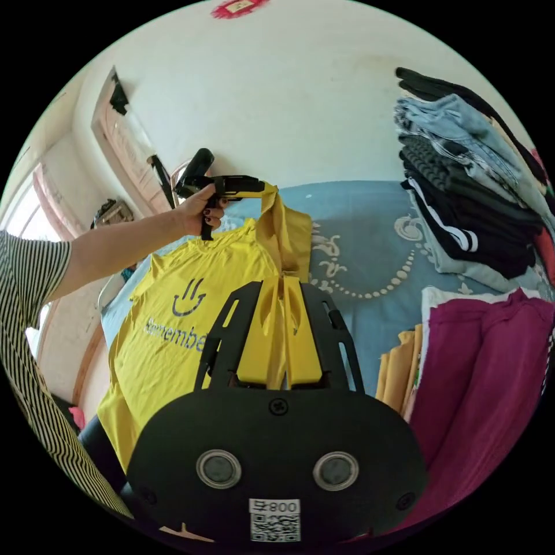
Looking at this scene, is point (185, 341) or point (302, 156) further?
point (302, 156)

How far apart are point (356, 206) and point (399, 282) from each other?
0.285 metres

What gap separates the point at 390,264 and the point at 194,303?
44.9cm

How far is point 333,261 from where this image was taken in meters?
0.320

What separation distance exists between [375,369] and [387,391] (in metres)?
0.042

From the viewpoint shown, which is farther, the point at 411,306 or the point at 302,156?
the point at 302,156

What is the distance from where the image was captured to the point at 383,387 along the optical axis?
142mm

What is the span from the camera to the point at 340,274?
294 mm

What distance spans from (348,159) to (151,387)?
92.8cm

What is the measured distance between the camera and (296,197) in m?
0.563

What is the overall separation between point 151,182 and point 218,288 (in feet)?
5.078

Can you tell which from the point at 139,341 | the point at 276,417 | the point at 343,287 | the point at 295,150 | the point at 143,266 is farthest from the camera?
the point at 143,266

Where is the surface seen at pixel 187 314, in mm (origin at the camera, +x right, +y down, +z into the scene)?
(-227, 81, 359)

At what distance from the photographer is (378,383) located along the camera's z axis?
5.90 inches

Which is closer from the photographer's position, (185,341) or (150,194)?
(185,341)

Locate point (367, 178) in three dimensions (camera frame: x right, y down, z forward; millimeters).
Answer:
(349, -408, 504)

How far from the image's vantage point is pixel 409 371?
0.442ft

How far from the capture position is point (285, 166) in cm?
61.1

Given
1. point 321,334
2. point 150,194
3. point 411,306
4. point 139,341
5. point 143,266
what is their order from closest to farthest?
point 321,334, point 411,306, point 139,341, point 143,266, point 150,194

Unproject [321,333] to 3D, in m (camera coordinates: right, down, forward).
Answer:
(0.021, 0.025, 0.076)

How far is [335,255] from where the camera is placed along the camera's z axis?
1.076 ft

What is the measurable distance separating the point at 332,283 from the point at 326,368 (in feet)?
0.796

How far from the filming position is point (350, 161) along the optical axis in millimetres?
487
